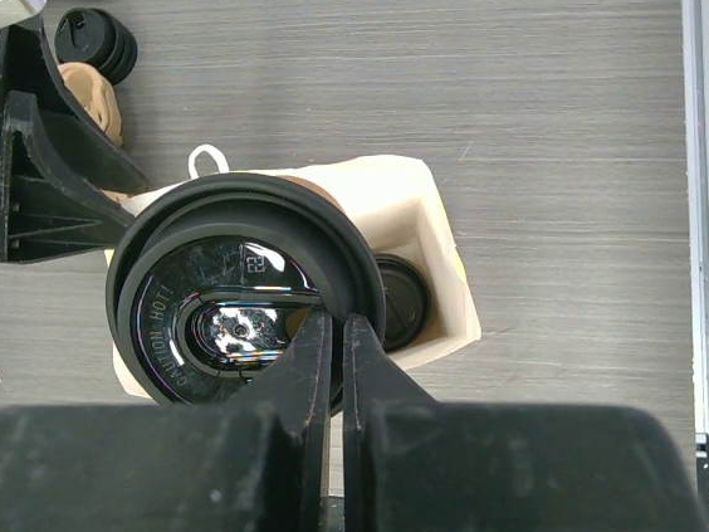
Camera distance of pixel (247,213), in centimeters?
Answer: 13.7
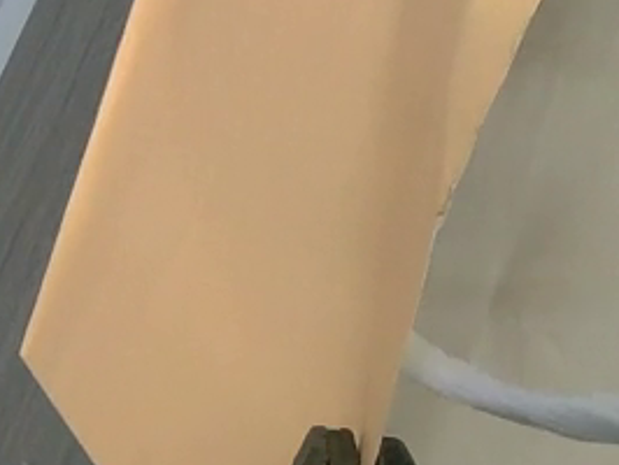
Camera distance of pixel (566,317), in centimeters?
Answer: 34.3
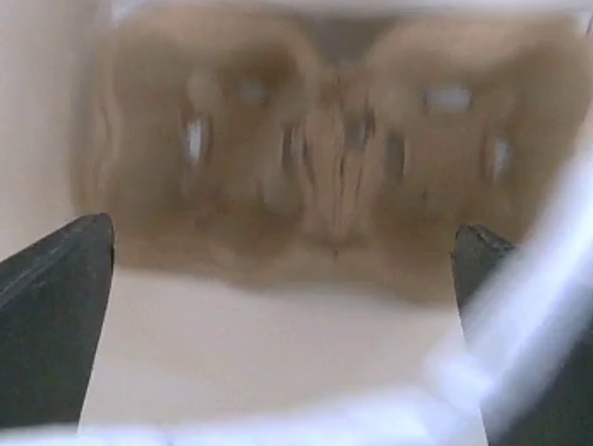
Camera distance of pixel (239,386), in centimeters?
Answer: 33.8
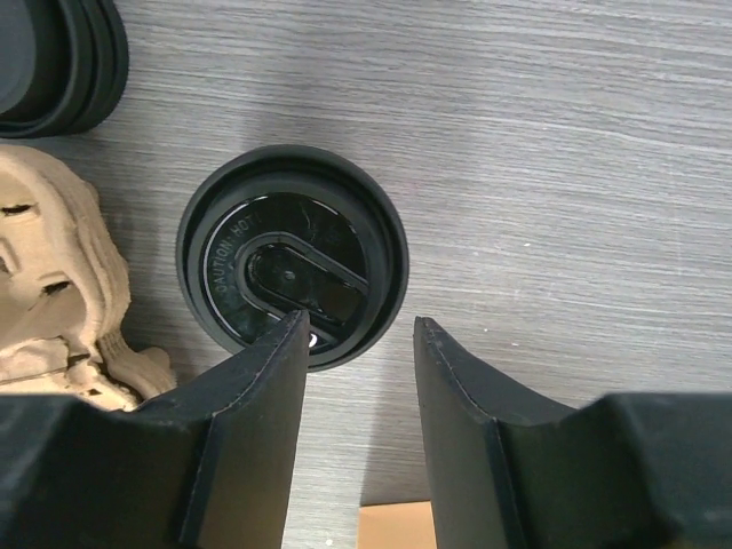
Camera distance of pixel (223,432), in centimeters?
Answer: 6.2
